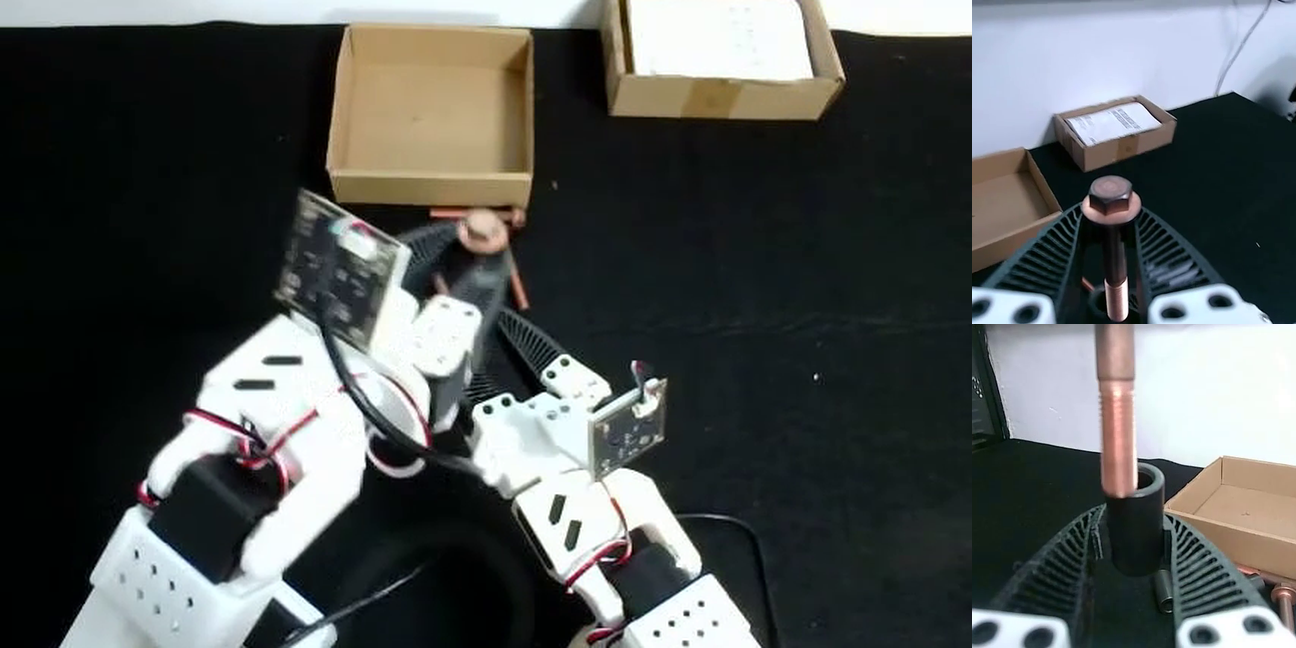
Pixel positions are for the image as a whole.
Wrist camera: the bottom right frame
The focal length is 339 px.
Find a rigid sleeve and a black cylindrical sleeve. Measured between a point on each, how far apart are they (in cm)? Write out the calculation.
Rigid sleeve: at (1134, 523), depth ≈ 10.6 cm
Black cylindrical sleeve: at (1134, 542), depth ≈ 11.1 cm
Offset in the image plane ≈ 0.7 cm
Depth offset = 11.1 − 10.6 = 0.5 cm
Straight-line distance = √(offset in the image plane² + depth offset²) = √(0.7² + 0.5²) = 0.9 cm
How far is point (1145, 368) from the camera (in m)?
0.520
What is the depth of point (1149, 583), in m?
0.304
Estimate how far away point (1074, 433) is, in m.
0.656
